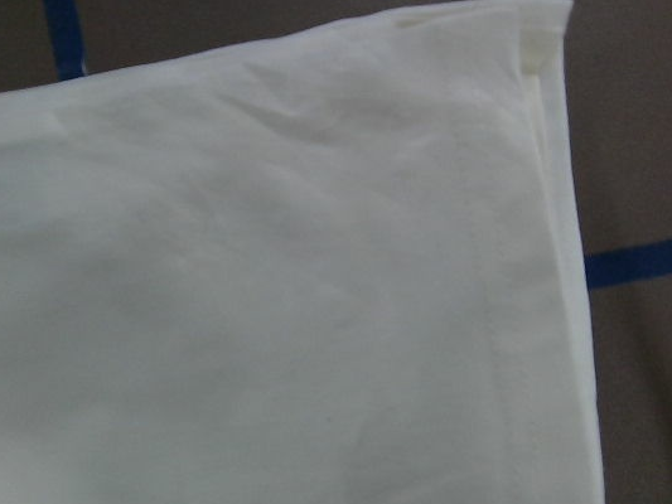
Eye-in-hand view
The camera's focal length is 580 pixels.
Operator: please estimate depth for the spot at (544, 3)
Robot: 17.0 cm.
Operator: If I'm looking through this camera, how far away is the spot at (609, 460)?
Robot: 17.0 cm.
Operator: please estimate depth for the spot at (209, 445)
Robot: 17.2 cm.
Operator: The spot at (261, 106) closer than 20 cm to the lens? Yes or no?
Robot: Yes.
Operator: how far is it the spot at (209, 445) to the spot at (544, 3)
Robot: 16.2 cm.
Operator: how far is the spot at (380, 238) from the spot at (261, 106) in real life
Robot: 5.2 cm.
